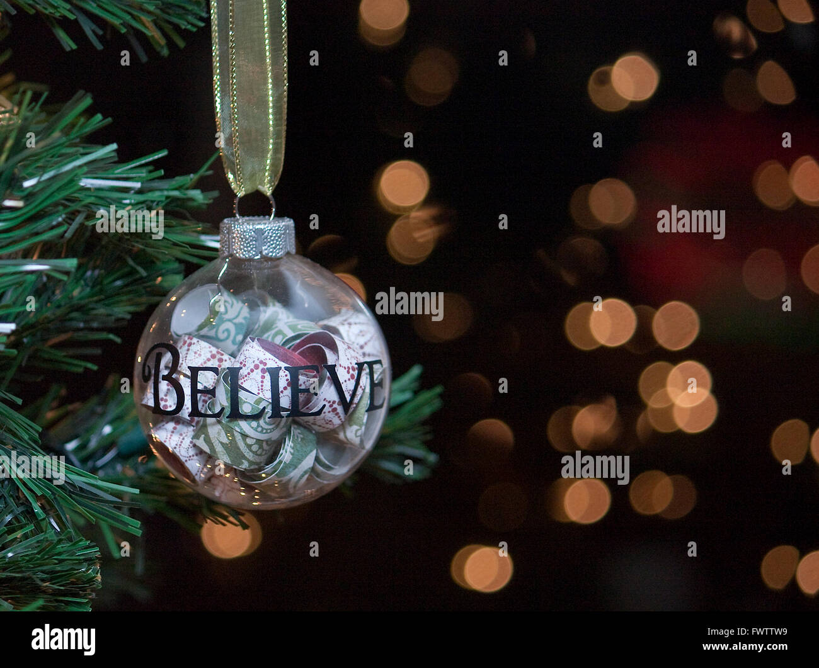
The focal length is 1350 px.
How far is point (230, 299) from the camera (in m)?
0.37
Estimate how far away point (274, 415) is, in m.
0.35
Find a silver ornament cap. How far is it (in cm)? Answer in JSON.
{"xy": [256, 237], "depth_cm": 37.2}
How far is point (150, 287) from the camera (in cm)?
45.3
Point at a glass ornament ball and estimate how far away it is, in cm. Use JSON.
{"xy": [261, 374], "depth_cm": 35.5}
